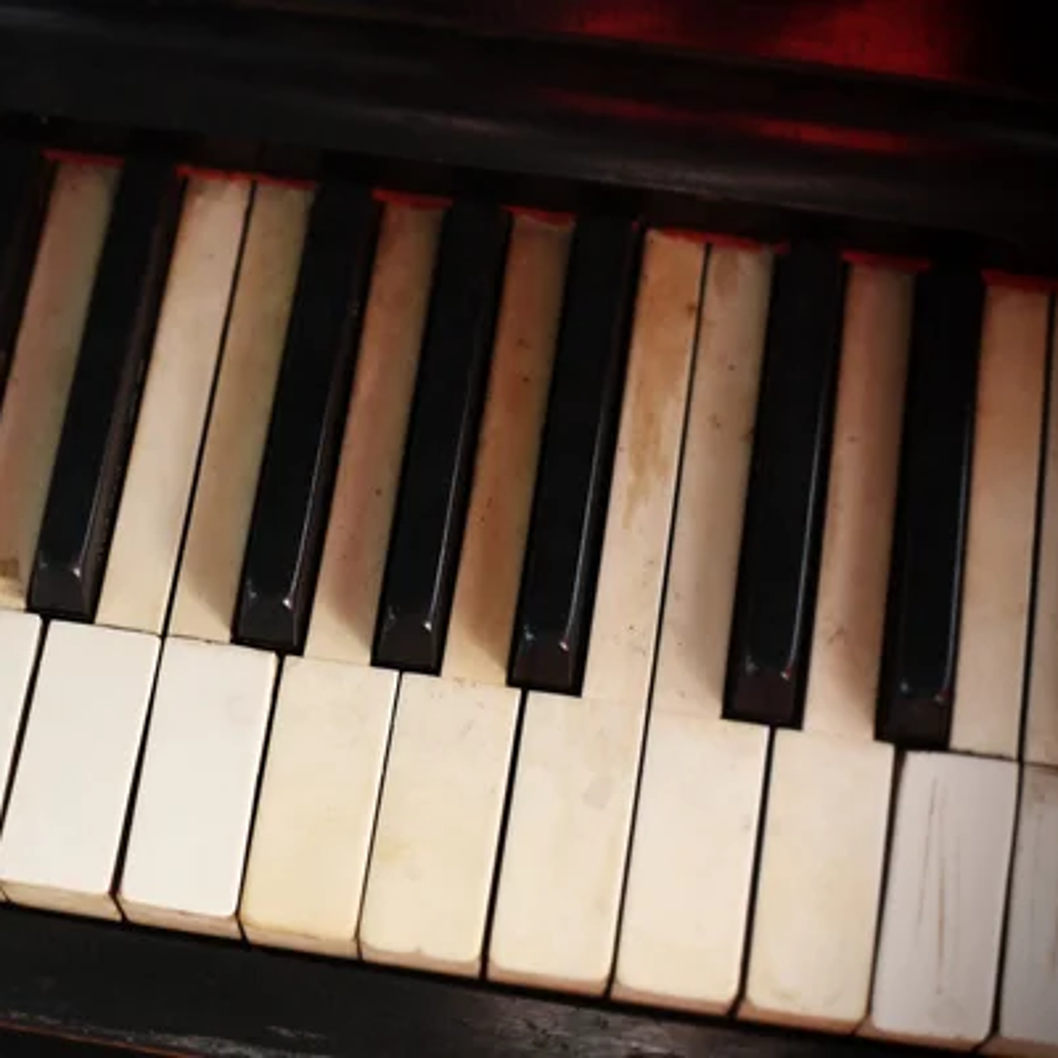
How far is the black key at <789, 488> located from the white key at <694, 686>? [mm] Roughly is fine. Just the number.
42
Let me know the length of the worn white key at <837, 710>. [mm] Roughly is fine. Just the number.
143
Quick one: is the white key at <694, 686> under 11 millimeters wide?
No.
Work out how long the white key at <694, 686> is. [mm] Roughly is fine. Just the number.
143
What distance is the white key at <694, 686> from the camera at? [mm] Roughly is fine. Just the number.
446
how long is the thing, the black key at <789, 488>
[mm] Roughly is fine. Just the number.
92
